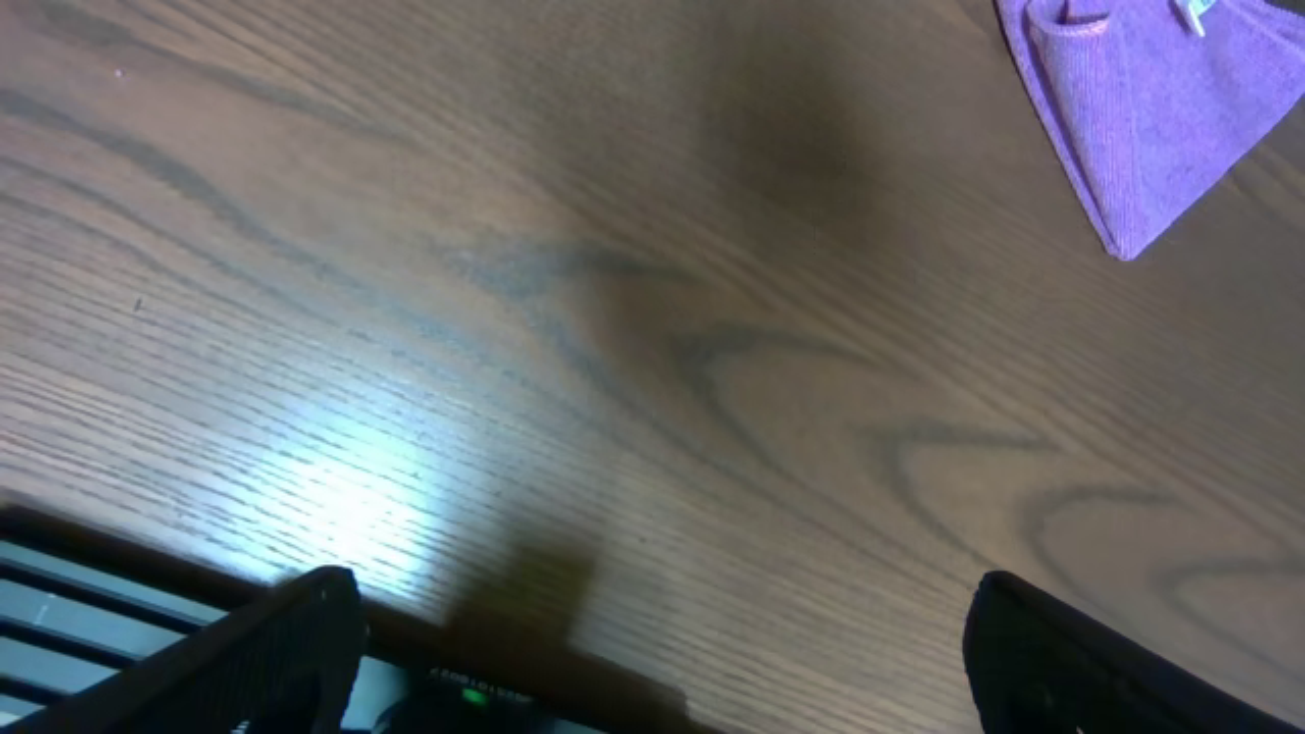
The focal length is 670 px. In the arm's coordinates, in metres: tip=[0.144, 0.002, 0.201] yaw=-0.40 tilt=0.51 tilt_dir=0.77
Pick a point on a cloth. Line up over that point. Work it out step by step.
Cloth: at (1157, 98)
Spot straight below the gripper: (556, 445)
Gap right in the picture ≈ 0.323 m
Gap up in the picture ≈ 0.186 m
Picture right, in the arm's axes = (cos(yaw), sin(yaw)) = (cos(-0.40), sin(-0.40)) = (0.921, -0.389)
Picture up, in the arm's axes = (-sin(yaw), cos(yaw)) = (0.389, 0.921)
Move = gap right × picture right + gap up × picture up = 0.323 × (0.921, -0.389) + 0.186 × (0.389, 0.921) = (0.370, 0.046) m
New position = tip + move = (0.144, 0.002) + (0.370, 0.046) = (0.514, 0.048) m
Distance to move = √(0.370² + 0.046²) = 0.373 m
Lined up before moving (within 0.02 m)? 0.373 ≥ 0.02, so no
